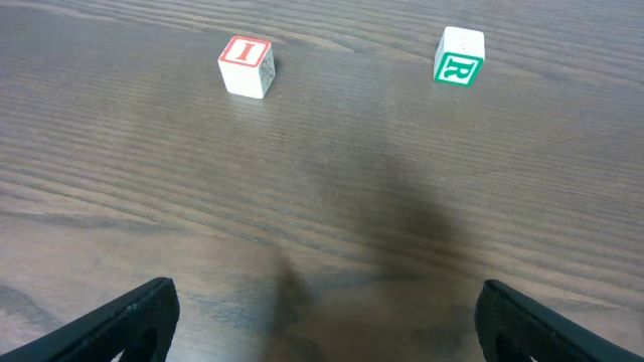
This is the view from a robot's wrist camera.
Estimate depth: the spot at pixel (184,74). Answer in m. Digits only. 0.263
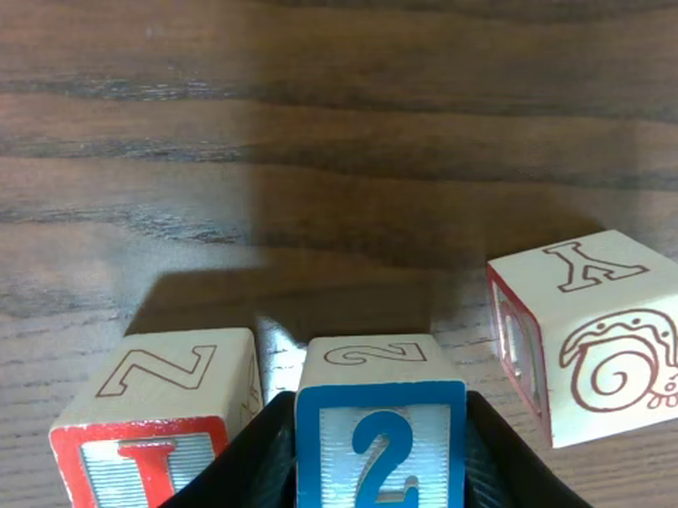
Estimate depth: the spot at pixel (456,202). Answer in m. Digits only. 0.097
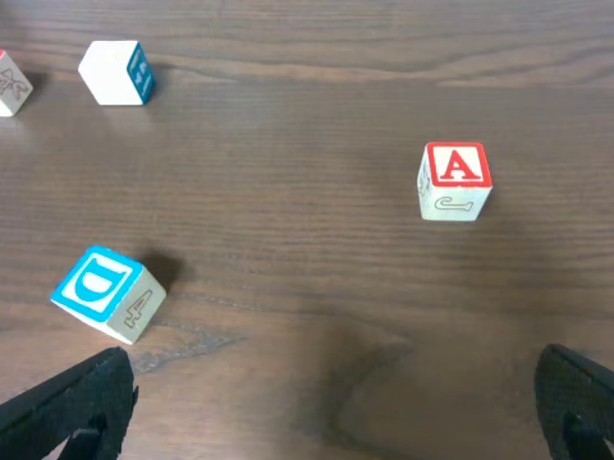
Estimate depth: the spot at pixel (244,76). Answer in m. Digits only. 0.293
